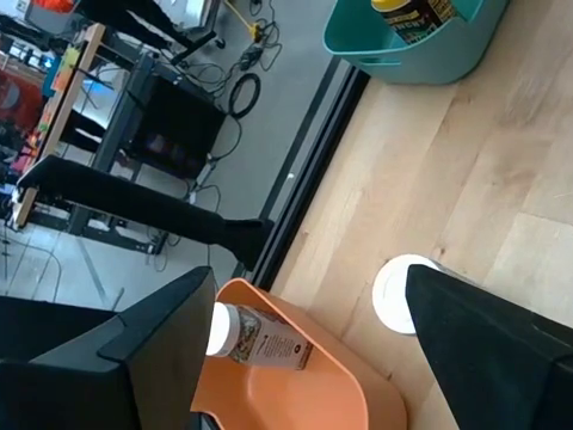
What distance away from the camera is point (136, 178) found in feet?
9.139

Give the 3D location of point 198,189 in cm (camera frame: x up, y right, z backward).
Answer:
(16.2, -56.1, -244.1)

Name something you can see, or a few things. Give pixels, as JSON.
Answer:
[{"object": "white-lidded jar", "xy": [398, 293]}]

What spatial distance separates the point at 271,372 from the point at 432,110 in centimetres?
31.0

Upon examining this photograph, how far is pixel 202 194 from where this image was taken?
7.857ft

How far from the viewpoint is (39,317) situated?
1420mm

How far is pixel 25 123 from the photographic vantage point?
2.734 meters

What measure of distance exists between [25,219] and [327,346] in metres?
2.571

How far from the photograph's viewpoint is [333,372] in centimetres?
35.7

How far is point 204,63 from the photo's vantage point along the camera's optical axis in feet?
9.683

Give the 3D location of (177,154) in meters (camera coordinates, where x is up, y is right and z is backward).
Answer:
(0.375, -0.683, -2.384)

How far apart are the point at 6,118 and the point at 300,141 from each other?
2.240m

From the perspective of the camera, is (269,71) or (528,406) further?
(269,71)

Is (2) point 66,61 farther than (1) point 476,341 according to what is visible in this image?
Yes

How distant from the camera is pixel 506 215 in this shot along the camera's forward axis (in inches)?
11.70

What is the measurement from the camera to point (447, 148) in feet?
1.149

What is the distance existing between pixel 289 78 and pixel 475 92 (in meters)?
1.863

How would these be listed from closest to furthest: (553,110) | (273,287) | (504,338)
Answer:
(504,338), (553,110), (273,287)
